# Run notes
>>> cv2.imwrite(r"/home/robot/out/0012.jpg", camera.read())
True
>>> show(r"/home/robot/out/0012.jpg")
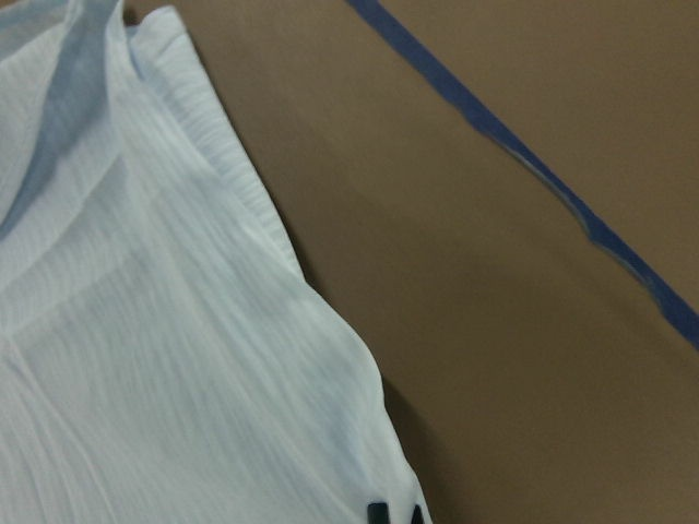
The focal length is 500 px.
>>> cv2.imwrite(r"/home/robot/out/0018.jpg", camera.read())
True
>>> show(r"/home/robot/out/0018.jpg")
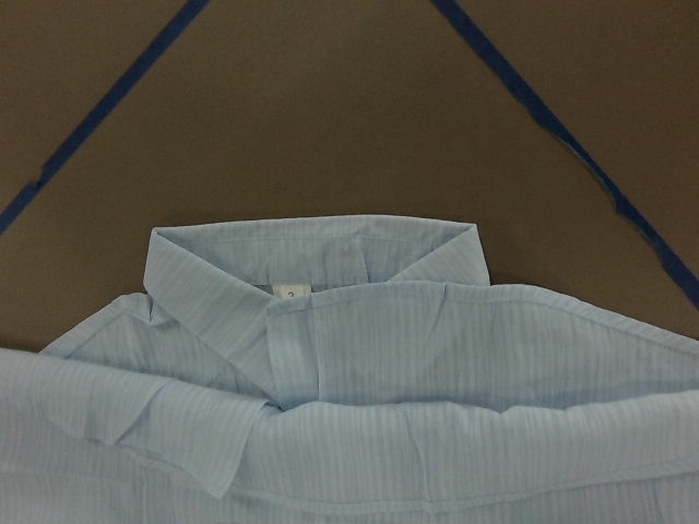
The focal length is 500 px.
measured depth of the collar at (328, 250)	12.1 inches
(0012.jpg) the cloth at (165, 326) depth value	8.8 inches
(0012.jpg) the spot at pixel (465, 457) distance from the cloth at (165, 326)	5.5 inches
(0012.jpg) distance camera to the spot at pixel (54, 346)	9.1 inches
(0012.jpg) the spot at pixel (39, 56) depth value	9.3 inches
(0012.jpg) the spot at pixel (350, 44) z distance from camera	8.7 inches
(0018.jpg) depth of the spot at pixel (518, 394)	11.6 inches
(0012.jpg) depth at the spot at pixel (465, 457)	8.1 inches
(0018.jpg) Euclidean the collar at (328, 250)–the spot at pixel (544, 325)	5.2 inches
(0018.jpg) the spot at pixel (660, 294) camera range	11.1 inches
